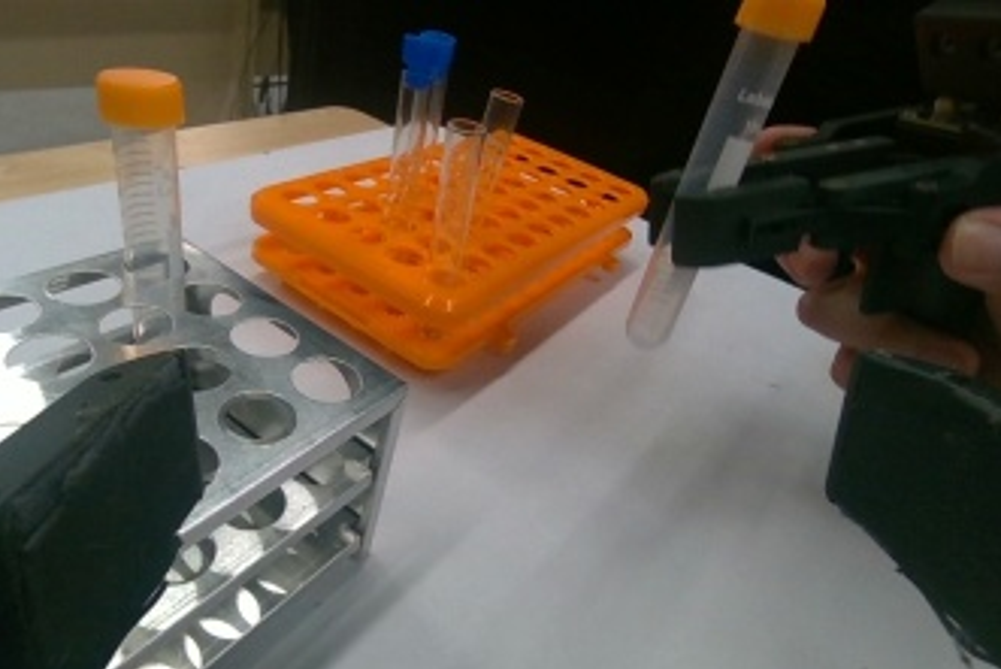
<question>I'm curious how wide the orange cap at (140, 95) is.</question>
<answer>20 millimetres</answer>
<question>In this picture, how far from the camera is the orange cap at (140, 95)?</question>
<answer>164 millimetres</answer>
